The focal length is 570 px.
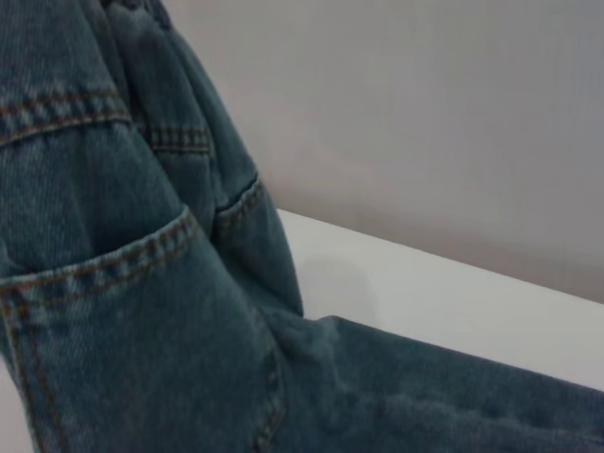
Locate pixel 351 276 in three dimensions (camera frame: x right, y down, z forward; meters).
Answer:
(0.030, 0.034, 0.397)

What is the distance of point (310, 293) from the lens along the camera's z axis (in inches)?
15.22

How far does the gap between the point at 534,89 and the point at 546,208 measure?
0.076 meters

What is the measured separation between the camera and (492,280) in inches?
14.72

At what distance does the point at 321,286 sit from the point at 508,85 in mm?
173

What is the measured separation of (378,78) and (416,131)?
45mm

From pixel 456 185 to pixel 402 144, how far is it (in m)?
0.048

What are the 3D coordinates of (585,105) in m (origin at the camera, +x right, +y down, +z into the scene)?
(0.152, -0.067, 0.316)

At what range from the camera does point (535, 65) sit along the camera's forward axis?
323mm

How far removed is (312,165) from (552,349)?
239mm

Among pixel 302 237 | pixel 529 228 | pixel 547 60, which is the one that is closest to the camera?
pixel 547 60

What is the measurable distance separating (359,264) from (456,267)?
0.067 metres

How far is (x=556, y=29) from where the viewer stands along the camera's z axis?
307 mm

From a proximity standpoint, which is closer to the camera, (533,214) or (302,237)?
(533,214)

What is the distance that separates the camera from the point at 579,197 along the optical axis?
34.4 cm

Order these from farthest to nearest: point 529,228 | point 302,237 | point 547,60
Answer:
point 302,237 > point 529,228 > point 547,60

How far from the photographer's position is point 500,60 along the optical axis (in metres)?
0.334

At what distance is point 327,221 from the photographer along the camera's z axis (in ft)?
1.634

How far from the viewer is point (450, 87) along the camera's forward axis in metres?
0.363

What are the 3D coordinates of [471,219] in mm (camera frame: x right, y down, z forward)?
(114, -6, 401)

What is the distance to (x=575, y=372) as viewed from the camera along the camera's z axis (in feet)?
0.977

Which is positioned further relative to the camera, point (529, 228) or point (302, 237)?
point (302, 237)
